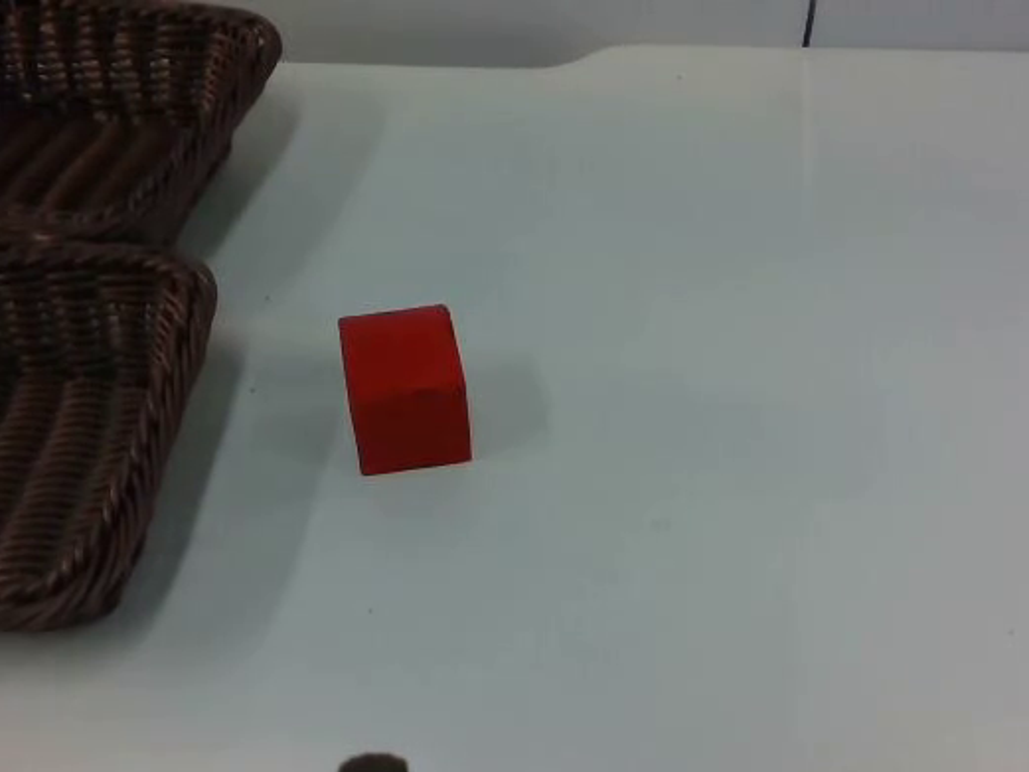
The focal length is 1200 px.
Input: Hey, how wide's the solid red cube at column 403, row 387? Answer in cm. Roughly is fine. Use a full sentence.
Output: A grasp on the solid red cube at column 403, row 387 requires a jaw opening of about 5 centimeters.
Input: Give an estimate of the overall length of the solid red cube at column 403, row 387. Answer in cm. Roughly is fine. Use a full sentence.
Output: The physical length of the solid red cube at column 403, row 387 comes to roughly 7 centimeters.
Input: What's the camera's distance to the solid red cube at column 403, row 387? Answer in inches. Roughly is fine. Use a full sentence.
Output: The distance between the lens and the solid red cube at column 403, row 387 is 19 inches.
